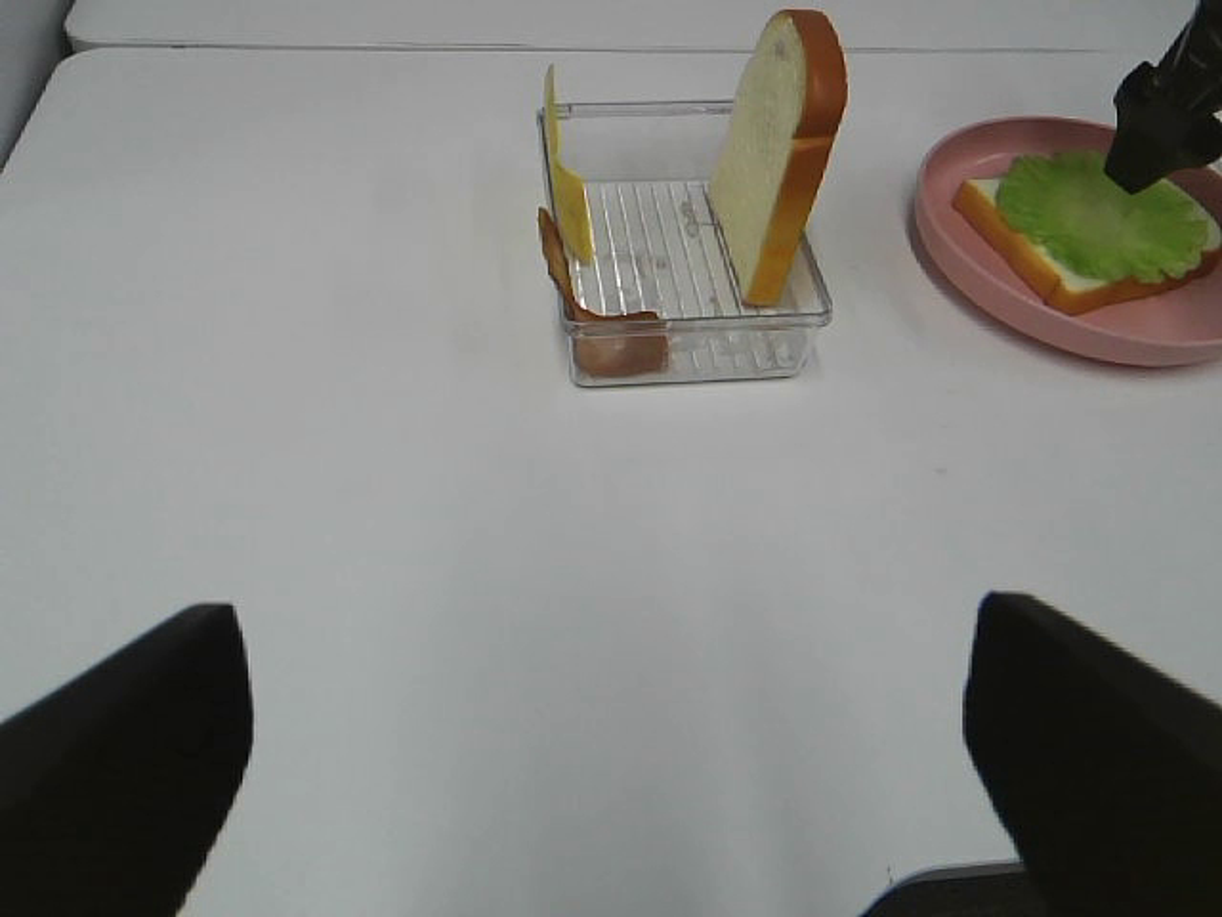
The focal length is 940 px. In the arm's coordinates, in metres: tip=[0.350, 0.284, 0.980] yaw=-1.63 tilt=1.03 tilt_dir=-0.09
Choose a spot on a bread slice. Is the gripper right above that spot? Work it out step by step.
Bread slice: pixel (791, 96)
Where the gripper would land: below the image
Error right in the image ≈ 0.099 m
Error up in the image ≈ 0.355 m
Image right, in the arm's axes = (cos(yaw), sin(yaw)) = (cos(-1.63), sin(-1.63)) = (-0.059, -0.998)
Image up, in the arm's axes = (-sin(yaw), cos(yaw)) = (0.998, -0.059)
Move = error right · image right + error up · image up = 0.099 · (-0.059, -0.998) + 0.355 · (0.998, -0.059) = (0.348, -0.120) m
Goal = tip + move = (0.350, 0.284) + (0.348, -0.120) = (0.698, 0.164) m
Distance to move = √(0.348² + (-0.120)²) = 0.368 m
Lined up (within 0.02 m)? 0.368 ≥ 0.02, so no
